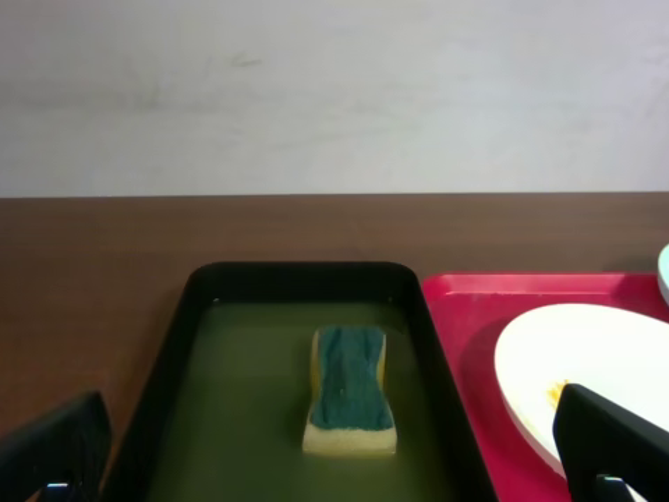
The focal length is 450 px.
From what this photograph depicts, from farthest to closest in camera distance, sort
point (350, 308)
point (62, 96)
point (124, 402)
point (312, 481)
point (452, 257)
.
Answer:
point (62, 96), point (452, 257), point (350, 308), point (124, 402), point (312, 481)

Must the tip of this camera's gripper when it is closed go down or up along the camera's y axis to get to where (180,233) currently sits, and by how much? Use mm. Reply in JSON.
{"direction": "up", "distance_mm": 54}

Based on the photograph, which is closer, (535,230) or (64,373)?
(64,373)

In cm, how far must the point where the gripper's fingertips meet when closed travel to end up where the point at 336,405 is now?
18.9

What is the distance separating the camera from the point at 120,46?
0.52m

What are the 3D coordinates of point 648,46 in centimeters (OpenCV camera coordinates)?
(40.2, -26.1, 57.1)

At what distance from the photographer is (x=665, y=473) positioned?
6.4 cm

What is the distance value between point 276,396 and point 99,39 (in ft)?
1.50

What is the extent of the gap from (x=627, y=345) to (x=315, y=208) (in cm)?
37.1

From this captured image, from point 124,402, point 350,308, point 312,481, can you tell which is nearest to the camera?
point 312,481

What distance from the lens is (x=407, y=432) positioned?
28.5cm

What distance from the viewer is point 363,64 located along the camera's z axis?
55.2cm

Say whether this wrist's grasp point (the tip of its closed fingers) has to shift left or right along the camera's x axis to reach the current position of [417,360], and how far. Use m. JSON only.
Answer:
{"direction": "right", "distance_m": 0.063}

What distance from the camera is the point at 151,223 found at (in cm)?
53.9

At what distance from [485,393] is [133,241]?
393mm

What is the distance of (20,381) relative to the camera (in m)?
0.32

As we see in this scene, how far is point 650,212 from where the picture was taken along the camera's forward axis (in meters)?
0.61

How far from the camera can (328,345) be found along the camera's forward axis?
318mm

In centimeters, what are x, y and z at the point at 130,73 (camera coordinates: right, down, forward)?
(-24.2, -21.0, 53.4)

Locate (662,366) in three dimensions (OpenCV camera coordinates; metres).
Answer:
(0.249, 0.087, 0.338)

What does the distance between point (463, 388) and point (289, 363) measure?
0.13 m

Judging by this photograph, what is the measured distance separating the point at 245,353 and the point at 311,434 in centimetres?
10.2

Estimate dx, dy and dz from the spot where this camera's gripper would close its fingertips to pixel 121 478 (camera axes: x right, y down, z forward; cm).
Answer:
(-10.7, 8.1, 13.1)

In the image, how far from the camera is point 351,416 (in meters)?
0.27

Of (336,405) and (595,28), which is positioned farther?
(595,28)

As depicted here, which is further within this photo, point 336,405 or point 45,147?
point 45,147

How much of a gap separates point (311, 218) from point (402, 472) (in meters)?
0.35
